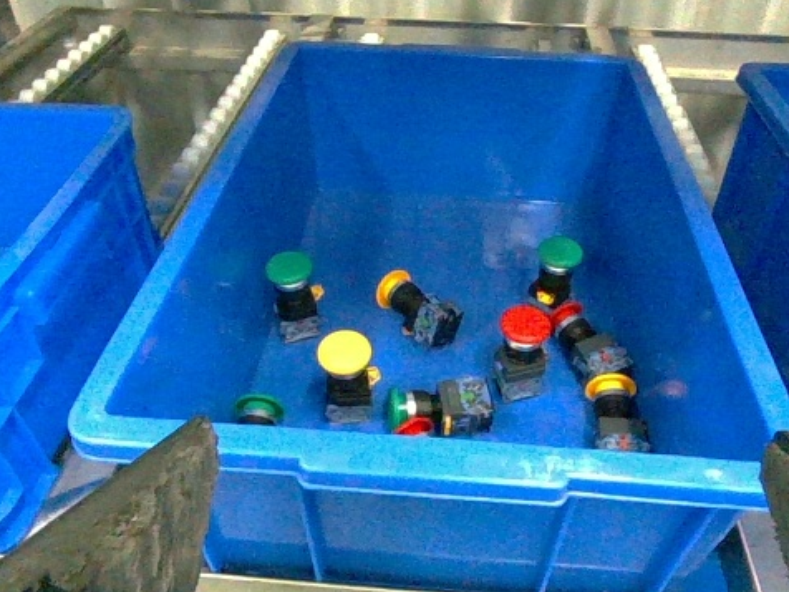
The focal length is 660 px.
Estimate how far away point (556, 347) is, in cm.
58.2
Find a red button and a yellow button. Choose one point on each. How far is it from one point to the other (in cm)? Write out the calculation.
Red button: at (524, 329), depth ≈ 50.5 cm
Yellow button: at (343, 355), depth ≈ 48.2 cm
Offset across the image ≈ 13.6 cm
Depth offset = 50.5 − 48.2 = 2.3 cm
Straight-line distance = √(offset across the image² + depth offset²) = √(13.6² + 2.3²) = 13.8 cm
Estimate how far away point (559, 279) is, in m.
0.580
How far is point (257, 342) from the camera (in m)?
0.547
